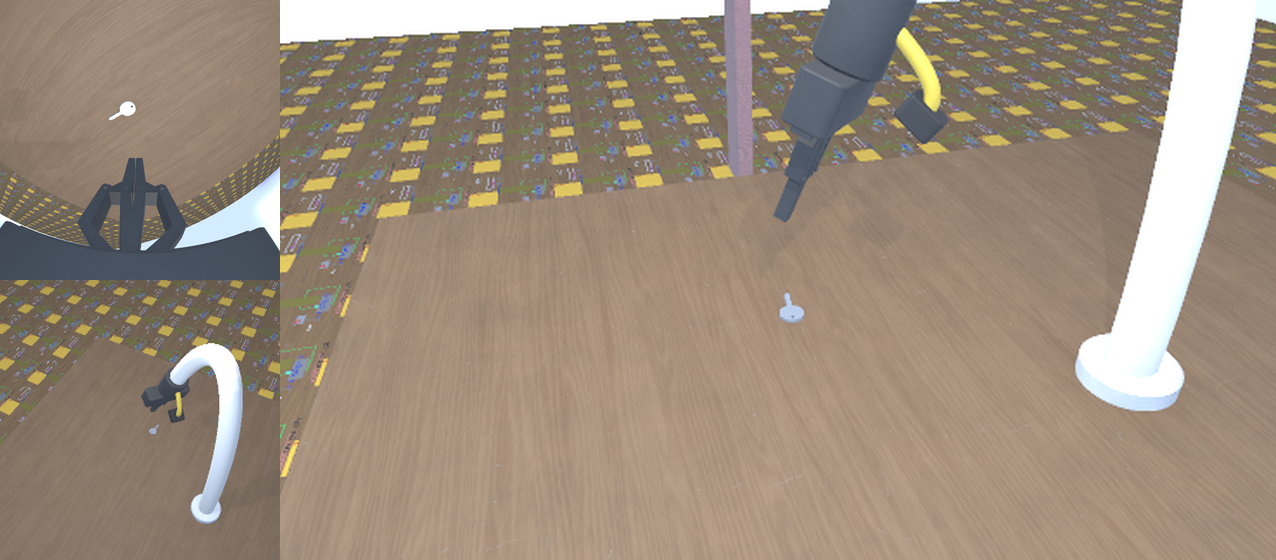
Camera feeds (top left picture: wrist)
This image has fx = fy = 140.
(1) What distance separates pixel (204, 65) from the camera? Give it in mm. Reply in plain English.
Solution: Pixel (204, 65) has a depth from the camera of 199 millimeters.
(2) Could you tell me how far apart pixel (189, 185) and the key at pixel (124, 109) really are? Give it in mm. Reply in plain English.
Solution: The distance from pixel (189, 185) to the key at pixel (124, 109) is 334 millimeters.
(3) Tell me the distance from the viewpoint to the key at pixel (124, 109). Give it in mm. Reply in plain English.
Solution: The camera sees the key at pixel (124, 109) at a depth of 227 millimeters.
